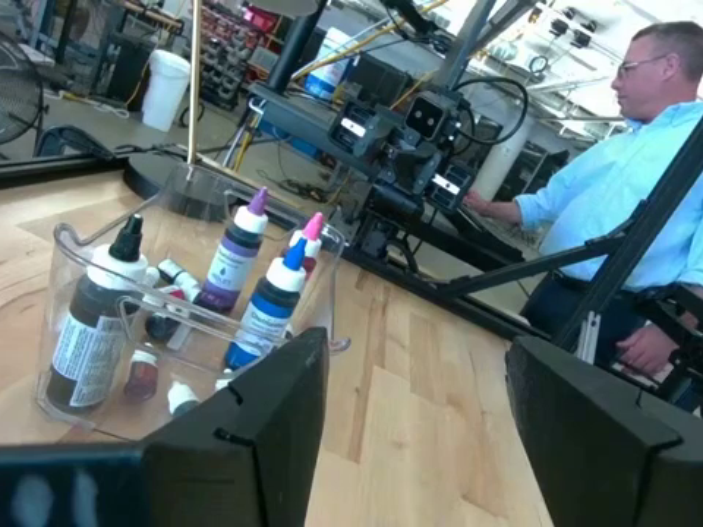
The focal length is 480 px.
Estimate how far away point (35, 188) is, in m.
0.466
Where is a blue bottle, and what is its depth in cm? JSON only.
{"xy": [276, 297], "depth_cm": 34.7}
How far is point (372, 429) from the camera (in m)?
0.384
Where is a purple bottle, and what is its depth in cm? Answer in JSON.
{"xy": [239, 243], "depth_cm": 42.5}
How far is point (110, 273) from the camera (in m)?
0.243
